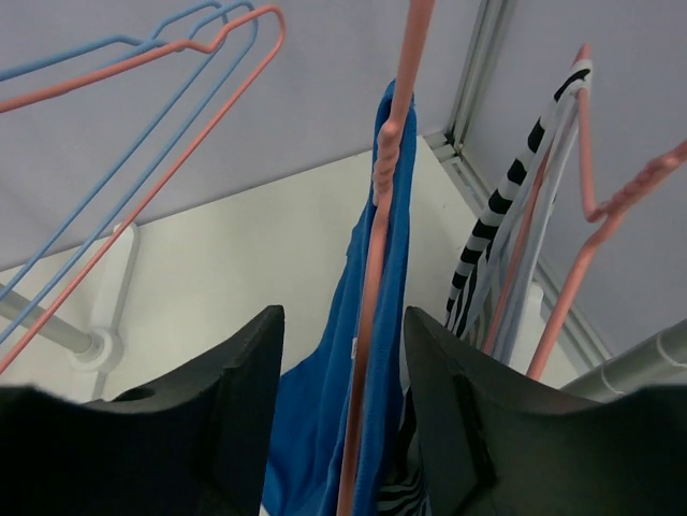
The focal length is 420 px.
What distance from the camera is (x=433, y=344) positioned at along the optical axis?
10.6 cm

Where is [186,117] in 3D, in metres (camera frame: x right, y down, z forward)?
(-0.197, -0.176, 0.509)

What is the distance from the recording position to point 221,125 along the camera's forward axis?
538mm

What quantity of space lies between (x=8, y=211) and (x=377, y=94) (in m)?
0.51

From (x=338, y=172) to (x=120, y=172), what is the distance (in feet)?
1.02

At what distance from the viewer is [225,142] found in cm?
56.8

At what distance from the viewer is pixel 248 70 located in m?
0.49

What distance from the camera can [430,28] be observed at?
0.54m

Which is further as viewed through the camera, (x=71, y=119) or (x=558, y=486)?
(x=71, y=119)

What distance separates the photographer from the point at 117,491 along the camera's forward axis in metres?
0.05

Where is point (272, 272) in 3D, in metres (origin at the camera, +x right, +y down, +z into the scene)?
(-0.106, 0.014, 0.593)

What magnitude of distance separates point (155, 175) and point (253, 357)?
0.54 meters

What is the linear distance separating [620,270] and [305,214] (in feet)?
1.40

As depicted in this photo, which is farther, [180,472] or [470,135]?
[470,135]

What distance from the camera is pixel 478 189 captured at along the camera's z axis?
688 mm

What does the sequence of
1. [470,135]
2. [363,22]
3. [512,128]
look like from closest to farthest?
[363,22] → [512,128] → [470,135]

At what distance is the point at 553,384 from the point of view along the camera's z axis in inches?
20.46

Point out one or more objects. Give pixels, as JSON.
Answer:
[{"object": "pink hanger", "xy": [380, 204]}]
